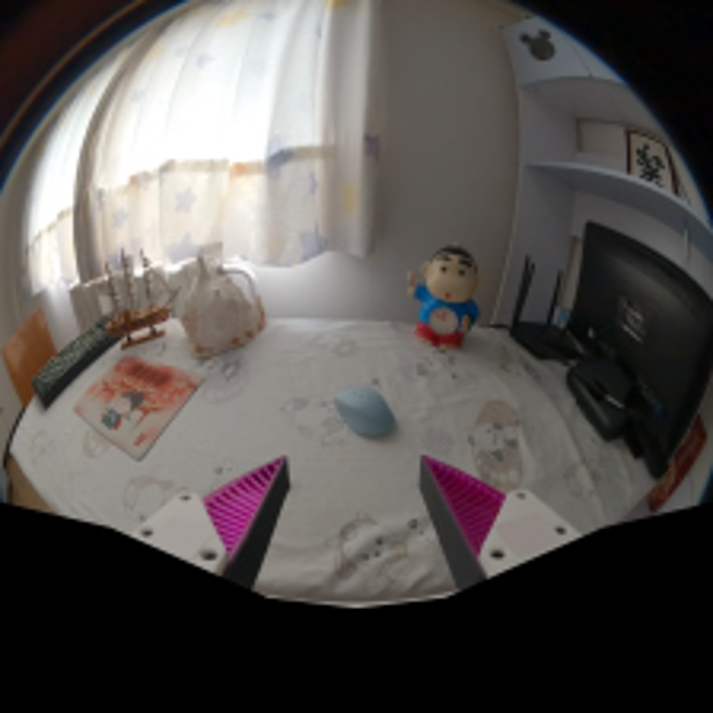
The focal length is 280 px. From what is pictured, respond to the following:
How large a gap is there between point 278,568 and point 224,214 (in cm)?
86.7

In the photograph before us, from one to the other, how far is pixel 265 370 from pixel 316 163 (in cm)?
55.0

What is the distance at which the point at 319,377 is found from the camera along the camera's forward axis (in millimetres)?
486

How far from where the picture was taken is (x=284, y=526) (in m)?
0.255

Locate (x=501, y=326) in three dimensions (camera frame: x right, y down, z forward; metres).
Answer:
(0.393, -0.079, 0.685)

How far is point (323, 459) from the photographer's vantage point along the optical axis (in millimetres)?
340

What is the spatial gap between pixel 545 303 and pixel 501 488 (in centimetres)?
82.5

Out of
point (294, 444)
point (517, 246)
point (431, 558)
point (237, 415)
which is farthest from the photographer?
point (517, 246)

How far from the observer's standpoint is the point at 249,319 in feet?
1.869

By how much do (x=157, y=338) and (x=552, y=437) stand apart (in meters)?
0.851

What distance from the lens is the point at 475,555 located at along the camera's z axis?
0.209 ft

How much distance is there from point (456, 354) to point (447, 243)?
0.413 meters

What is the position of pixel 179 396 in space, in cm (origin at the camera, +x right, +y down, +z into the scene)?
(-30.1, 7.0, 40.1)

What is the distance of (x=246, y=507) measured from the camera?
0.096m

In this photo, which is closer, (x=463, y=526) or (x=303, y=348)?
(x=463, y=526)

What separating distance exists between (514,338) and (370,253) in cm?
45.5

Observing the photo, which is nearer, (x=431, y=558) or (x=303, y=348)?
(x=431, y=558)

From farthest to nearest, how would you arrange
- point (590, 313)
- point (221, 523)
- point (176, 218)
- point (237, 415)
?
point (176, 218) > point (590, 313) > point (237, 415) > point (221, 523)

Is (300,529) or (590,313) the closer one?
(300,529)

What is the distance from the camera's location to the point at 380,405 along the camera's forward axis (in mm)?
385

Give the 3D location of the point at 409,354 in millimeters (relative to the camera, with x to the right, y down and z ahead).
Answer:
(107, -1, 565)

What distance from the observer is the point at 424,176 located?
67.8 cm

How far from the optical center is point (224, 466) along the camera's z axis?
30.9 cm
